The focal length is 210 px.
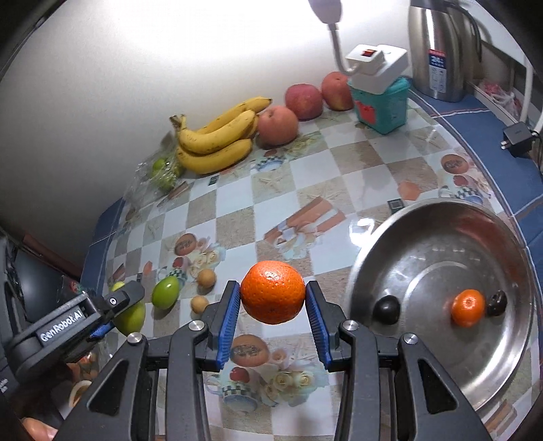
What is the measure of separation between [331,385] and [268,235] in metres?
0.194

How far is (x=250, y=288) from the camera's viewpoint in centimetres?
11.5

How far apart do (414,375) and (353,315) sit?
0.125m

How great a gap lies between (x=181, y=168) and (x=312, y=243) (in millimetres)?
350

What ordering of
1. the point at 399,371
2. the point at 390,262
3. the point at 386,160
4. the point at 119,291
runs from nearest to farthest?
the point at 399,371 → the point at 119,291 → the point at 390,262 → the point at 386,160

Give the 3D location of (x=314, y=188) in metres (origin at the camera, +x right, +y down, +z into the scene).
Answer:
(0.060, -0.062, 0.274)

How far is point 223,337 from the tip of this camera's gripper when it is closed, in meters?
0.059

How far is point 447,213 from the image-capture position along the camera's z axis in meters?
0.164

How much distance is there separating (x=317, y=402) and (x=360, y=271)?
0.142 meters

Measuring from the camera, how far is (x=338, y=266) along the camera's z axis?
21.6 cm

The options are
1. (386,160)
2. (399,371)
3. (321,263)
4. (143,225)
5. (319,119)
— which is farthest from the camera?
(143,225)

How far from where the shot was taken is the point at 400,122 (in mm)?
255

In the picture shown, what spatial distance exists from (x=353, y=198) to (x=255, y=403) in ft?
0.891

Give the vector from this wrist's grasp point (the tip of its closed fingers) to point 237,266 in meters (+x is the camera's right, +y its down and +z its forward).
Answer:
(-0.045, 0.007, 0.140)

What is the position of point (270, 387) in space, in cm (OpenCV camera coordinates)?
(0.1, 16.7, 18.0)

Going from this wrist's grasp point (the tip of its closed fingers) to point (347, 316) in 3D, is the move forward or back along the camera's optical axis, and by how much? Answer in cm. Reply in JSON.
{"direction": "forward", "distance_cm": 3.1}

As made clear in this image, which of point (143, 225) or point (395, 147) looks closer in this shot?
point (395, 147)

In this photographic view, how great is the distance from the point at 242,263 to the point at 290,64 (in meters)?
0.400

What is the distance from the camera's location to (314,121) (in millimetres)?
348

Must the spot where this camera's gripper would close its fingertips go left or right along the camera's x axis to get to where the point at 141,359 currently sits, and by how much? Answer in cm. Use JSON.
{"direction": "left", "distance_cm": 4.7}

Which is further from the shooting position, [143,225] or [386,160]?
[143,225]

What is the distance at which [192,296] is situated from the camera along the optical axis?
0.276 m

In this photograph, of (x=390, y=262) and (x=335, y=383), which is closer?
(x=335, y=383)

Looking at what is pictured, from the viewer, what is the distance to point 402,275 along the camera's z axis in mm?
182

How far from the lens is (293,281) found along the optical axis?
0.115 meters

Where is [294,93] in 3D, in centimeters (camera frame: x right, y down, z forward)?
(4.5, -25.8, 32.0)

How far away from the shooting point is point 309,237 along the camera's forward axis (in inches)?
9.68
